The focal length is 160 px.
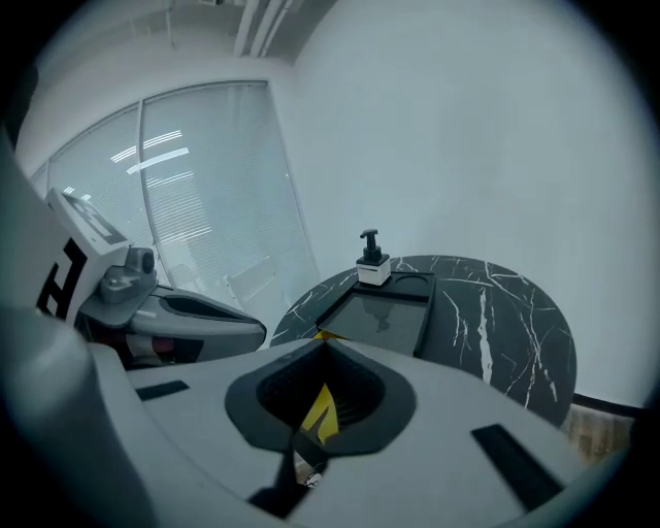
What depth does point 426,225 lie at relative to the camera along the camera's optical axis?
0.686 meters

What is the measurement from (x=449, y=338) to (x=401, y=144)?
842 mm

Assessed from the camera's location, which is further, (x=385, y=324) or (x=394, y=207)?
(x=394, y=207)

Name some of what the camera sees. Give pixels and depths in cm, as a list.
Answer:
- black-topped white pump bottle [371,257]: 38.3 cm

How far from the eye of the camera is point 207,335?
8.6cm

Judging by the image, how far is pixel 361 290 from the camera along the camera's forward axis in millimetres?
398

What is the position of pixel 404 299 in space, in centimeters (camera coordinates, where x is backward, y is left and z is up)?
(-32.5, -16.9, -8.5)

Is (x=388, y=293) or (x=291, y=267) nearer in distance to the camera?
(x=388, y=293)

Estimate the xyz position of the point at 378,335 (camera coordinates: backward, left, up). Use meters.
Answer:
(-0.254, -0.087, -0.131)

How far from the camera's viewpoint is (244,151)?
976mm

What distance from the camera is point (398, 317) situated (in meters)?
0.282

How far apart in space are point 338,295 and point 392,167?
70.4 centimetres

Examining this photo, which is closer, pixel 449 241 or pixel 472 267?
pixel 472 267

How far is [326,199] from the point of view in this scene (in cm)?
109.6

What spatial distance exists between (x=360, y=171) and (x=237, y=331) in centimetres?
99.6

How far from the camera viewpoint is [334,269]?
126.4 cm

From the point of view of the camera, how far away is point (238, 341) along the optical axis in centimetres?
10.8

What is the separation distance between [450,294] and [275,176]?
4.428 ft
